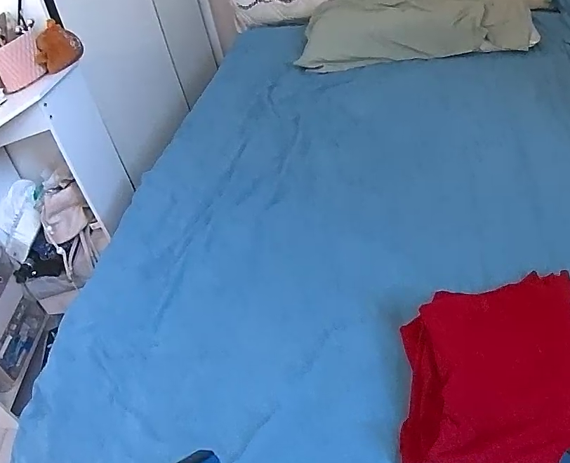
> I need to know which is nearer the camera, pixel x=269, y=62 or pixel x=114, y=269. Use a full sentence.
Depth-wise, of pixel x=269, y=62 and pixel x=114, y=269, the nearer is pixel x=114, y=269.
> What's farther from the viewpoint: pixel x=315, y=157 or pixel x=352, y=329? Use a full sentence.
Between pixel x=315, y=157 and pixel x=352, y=329, the greater distance from the camera belongs to pixel x=315, y=157.
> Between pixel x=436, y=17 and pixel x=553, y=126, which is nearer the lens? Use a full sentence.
In the depth comparison of pixel x=553, y=126 and pixel x=436, y=17, the closer one is pixel x=553, y=126.
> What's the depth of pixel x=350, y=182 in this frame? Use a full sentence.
The camera sees pixel x=350, y=182 at a depth of 96.5 cm.
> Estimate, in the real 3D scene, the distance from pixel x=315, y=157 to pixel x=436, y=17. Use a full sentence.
The segment joining pixel x=315, y=157 and pixel x=436, y=17 has a length of 62.9 cm.
